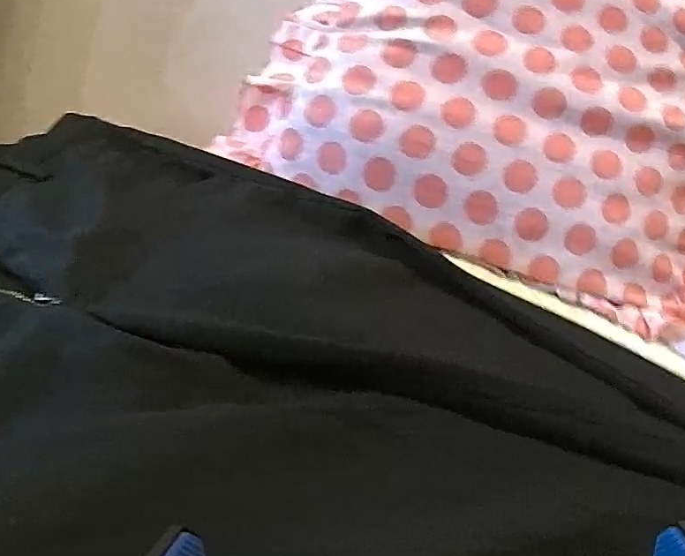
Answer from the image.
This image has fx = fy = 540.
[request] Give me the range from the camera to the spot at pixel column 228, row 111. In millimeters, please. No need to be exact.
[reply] 601 millimetres
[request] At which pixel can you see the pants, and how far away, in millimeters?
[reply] column 301, row 466, 185 millimetres
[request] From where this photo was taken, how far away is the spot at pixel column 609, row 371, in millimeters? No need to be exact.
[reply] 271 millimetres
